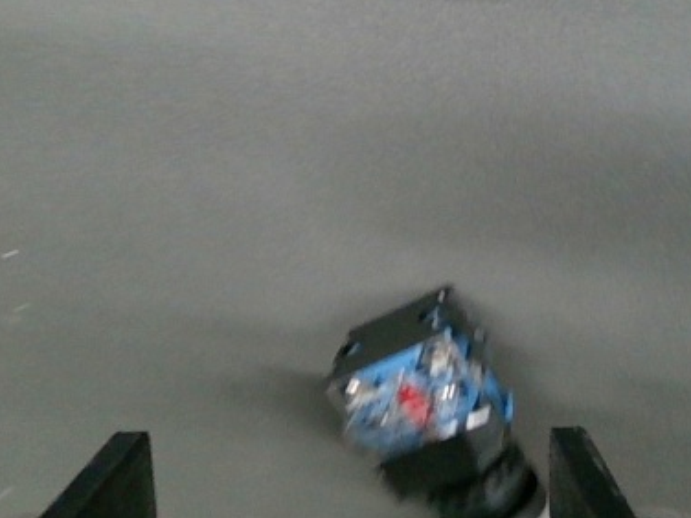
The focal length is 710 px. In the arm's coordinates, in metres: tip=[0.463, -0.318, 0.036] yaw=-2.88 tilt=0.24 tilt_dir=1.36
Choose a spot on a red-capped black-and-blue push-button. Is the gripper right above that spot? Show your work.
Red-capped black-and-blue push-button: pixel (440, 445)
Going straight down, the gripper lands at: (358, 461)
Offset right in the image: about 0.020 m
Offset up in the image: about 0.007 m
Image right, in the arm's axes = (cos(yaw), sin(yaw)) = (cos(-2.88), sin(-2.88)) = (-0.966, -0.259)
Image up, in the arm's axes = (-sin(yaw), cos(yaw)) = (0.259, -0.966)
Move = offset right * image right + offset up * image up = 0.020 * (-0.966, -0.259) + 0.007 * (0.259, -0.966) = (-0.018, -0.012) m
New position = tip + move = (0.463, -0.318) + (-0.018, -0.012) = (0.445, -0.330) m
Length of the move = sqrt((-0.018)^2 + (-0.012)^2) = 0.022 m
Lined up (within 0.02 m)? 0.022 >= 0.02, so no
